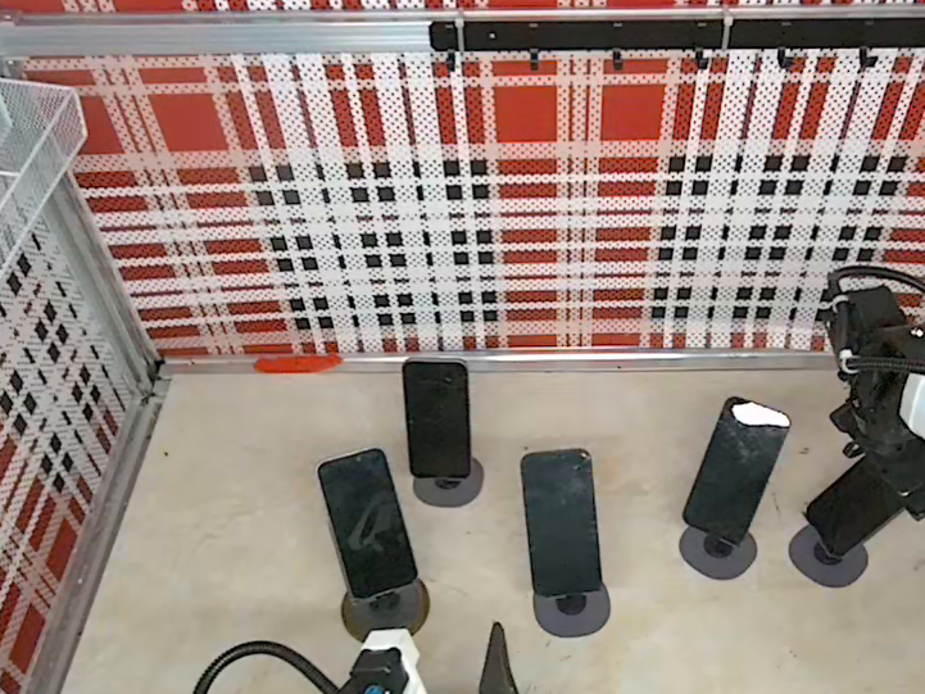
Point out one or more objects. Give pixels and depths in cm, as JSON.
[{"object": "black phone with pink edge", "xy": [743, 453], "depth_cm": 97.0}, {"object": "grey stand of blue phone", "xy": [815, 562], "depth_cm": 103.4}, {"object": "black phone on wooden stand", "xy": [363, 498], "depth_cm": 91.8}, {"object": "grey stand at back", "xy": [445, 490], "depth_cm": 110.5}, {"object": "black phone at back", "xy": [438, 395], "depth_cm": 101.1}, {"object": "black phone in centre", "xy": [562, 531], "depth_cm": 93.8}]
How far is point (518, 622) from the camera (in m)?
0.996
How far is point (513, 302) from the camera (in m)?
1.242
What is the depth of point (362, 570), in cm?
93.6
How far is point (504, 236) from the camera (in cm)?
114.5
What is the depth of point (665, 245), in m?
1.163
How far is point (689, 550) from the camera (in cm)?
105.1
